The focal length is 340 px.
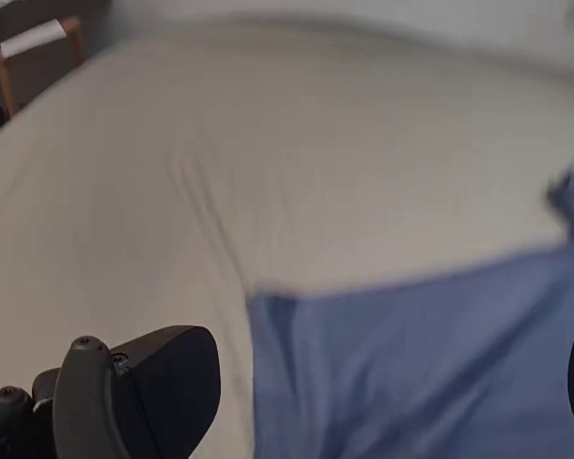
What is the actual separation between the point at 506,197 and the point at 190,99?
0.652 m

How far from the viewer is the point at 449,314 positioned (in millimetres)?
338

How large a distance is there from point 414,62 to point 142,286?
942 millimetres

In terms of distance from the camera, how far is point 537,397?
254 millimetres

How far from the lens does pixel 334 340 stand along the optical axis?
331mm

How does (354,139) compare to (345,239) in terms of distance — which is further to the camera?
(354,139)

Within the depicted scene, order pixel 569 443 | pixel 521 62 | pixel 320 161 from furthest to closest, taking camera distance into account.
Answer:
1. pixel 521 62
2. pixel 320 161
3. pixel 569 443

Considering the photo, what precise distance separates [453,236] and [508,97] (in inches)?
24.88

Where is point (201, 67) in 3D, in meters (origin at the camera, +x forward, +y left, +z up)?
(0.827, 0.248, 0.408)

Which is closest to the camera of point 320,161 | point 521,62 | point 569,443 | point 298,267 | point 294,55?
point 569,443

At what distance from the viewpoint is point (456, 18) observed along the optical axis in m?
0.976

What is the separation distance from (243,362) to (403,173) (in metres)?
0.370

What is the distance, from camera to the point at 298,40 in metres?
0.987

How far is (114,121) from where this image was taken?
632mm

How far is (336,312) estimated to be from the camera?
1.156 feet

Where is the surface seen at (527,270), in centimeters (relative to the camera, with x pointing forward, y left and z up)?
(36.3, -30.3, -6.6)

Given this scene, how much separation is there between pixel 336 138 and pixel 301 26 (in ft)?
2.664

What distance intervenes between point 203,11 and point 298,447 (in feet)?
4.611

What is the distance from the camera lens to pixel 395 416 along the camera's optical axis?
0.890ft

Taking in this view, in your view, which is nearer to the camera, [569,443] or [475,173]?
[569,443]

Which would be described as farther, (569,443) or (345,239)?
(345,239)

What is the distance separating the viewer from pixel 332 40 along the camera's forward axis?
1000 millimetres

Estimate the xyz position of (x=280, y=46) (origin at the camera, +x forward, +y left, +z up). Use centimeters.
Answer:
(94.8, 4.7, 55.1)
